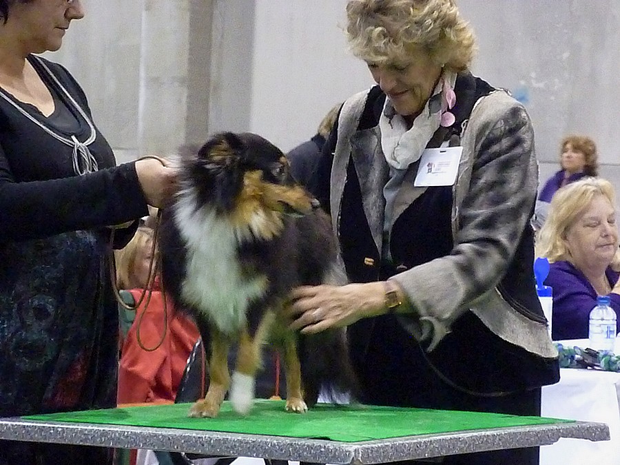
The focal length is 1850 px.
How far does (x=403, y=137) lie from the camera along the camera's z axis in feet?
11.9

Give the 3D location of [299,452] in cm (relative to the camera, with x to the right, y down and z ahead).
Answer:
(-2, 31, 264)

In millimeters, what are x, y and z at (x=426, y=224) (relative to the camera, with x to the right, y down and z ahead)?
(224, -15, 3567)

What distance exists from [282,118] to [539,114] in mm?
1814

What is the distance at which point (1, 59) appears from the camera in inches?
143

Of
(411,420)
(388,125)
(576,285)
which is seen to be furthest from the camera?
(576,285)

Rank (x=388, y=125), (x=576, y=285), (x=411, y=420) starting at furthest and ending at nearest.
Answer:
(x=576, y=285), (x=388, y=125), (x=411, y=420)

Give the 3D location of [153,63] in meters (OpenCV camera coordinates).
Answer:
(-1.09, -1.18, 12.90)

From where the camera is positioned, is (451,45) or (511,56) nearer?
(451,45)

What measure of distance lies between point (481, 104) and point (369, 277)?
0.41 m

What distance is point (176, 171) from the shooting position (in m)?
3.29

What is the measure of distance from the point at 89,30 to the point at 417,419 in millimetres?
11399

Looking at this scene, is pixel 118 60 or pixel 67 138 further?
pixel 118 60

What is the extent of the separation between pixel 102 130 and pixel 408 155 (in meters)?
10.7

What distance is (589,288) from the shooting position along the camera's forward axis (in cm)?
741

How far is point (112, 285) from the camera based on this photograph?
145 inches

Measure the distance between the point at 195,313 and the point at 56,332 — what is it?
37 cm

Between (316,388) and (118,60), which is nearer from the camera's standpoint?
(316,388)

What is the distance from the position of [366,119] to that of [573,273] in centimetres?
370

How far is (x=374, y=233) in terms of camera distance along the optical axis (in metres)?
3.67

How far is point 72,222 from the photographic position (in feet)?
10.8

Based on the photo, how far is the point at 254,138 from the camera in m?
3.30

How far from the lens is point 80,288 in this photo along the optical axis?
3564 millimetres
